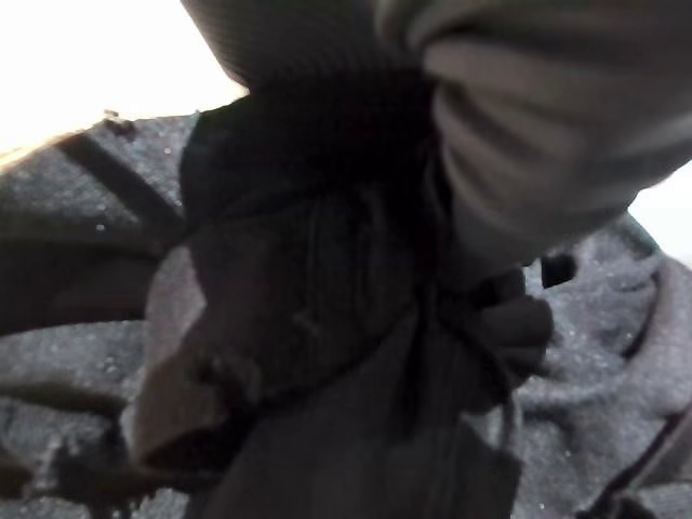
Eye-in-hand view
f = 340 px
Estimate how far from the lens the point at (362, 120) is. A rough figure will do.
9 centimeters.
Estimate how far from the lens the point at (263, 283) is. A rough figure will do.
8 centimeters.
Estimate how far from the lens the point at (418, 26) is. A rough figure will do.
5 centimeters.
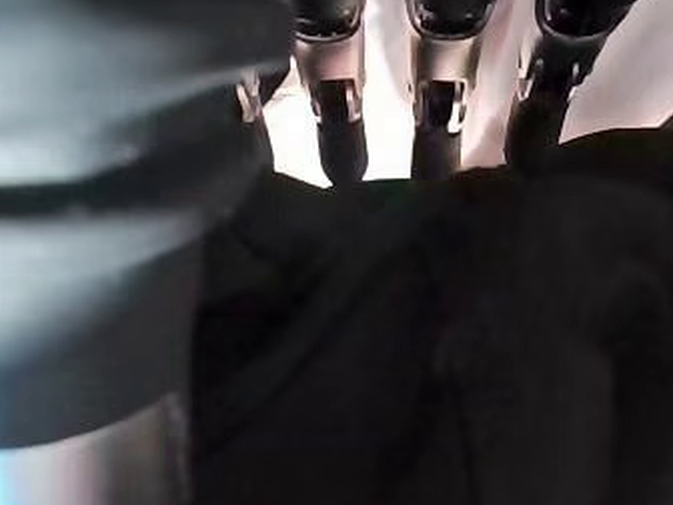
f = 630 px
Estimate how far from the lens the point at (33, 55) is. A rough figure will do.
5 centimeters.
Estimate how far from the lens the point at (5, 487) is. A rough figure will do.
7 centimeters.
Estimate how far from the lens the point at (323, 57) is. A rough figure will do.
15 centimeters.
